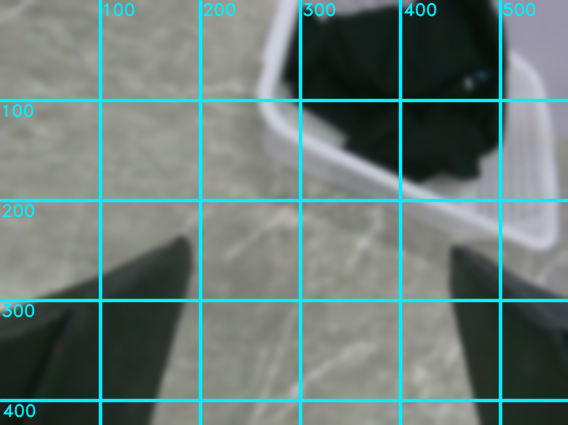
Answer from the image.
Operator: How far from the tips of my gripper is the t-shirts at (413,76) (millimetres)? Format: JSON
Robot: {"answer_mm": 358}
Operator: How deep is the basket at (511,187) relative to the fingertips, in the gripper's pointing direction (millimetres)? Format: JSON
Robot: {"answer_mm": 276}
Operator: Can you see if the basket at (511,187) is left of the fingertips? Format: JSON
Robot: {"answer": false}
